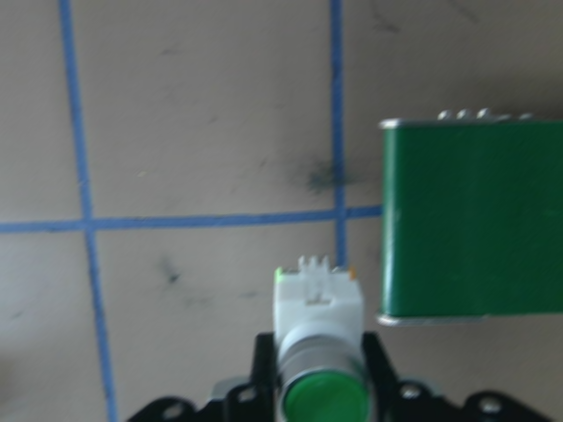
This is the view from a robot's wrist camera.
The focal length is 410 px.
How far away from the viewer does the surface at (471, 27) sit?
Maybe 35.2 centimetres.
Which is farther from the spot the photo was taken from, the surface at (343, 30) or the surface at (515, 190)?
The surface at (343, 30) is the more distant one.
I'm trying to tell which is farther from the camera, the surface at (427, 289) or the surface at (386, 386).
The surface at (427, 289) is farther.
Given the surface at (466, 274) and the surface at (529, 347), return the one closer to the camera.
The surface at (466, 274) is the nearer one.
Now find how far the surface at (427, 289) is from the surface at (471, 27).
Somewhere around 22.8 centimetres.
